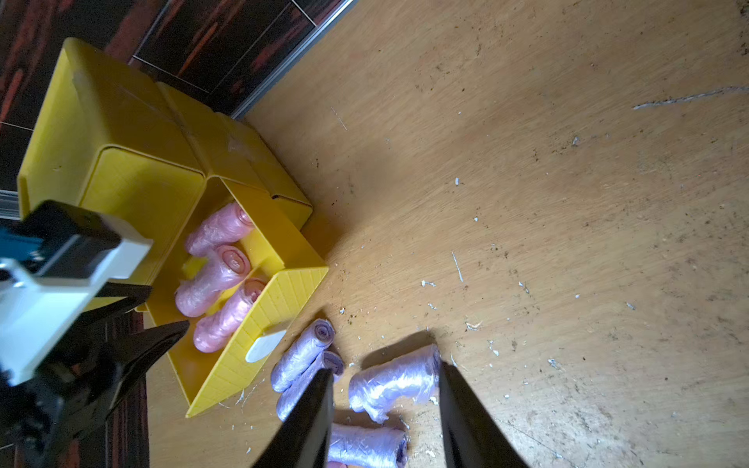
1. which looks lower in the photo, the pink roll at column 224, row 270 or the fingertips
In the photo, the fingertips appear lower than the pink roll at column 224, row 270.
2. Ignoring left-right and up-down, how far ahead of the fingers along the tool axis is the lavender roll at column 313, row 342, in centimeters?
16.6 centimeters or so.
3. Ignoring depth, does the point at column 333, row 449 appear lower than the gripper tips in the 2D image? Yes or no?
Yes.
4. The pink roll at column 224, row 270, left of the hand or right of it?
The answer is left.
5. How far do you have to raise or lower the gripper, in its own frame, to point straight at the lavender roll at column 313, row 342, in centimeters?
Move 16.7 centimeters down.
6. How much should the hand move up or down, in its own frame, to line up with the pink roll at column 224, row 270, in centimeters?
Go 7.3 centimeters down.
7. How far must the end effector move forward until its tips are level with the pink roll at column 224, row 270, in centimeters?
The pink roll at column 224, row 270: 17.2 centimeters.
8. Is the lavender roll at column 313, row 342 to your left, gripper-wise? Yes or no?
yes
